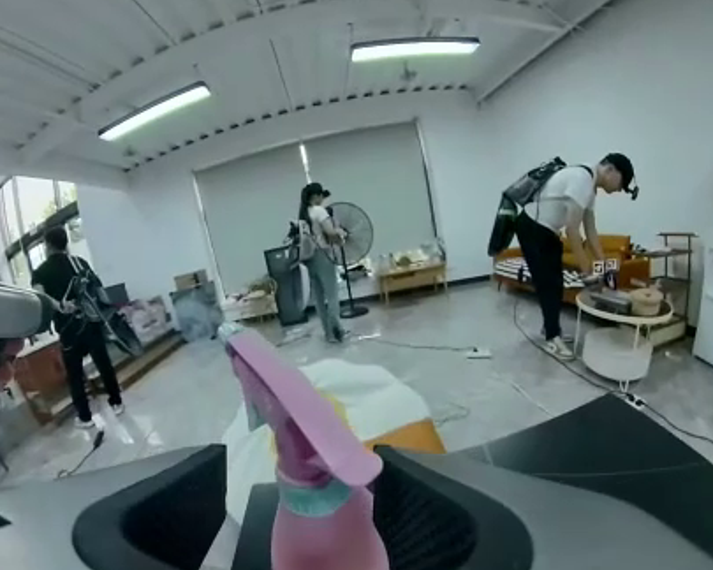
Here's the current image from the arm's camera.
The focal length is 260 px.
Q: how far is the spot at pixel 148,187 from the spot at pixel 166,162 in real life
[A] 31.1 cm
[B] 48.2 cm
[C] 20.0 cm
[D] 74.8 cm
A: [B] 48.2 cm
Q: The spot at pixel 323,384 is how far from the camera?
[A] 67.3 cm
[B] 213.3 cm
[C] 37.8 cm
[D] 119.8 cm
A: [D] 119.8 cm
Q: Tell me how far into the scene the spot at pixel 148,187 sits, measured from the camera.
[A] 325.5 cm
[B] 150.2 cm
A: [A] 325.5 cm
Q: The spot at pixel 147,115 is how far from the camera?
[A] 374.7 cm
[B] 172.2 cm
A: [B] 172.2 cm
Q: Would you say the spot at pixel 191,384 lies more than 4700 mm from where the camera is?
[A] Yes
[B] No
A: [B] No
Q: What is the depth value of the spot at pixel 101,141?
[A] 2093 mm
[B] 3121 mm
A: [A] 2093 mm
